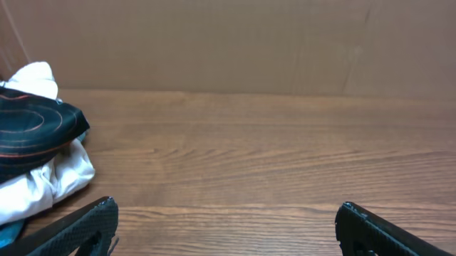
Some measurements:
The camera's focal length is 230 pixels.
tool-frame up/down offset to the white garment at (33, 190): 9 centimetres down
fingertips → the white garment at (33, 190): 25 centimetres
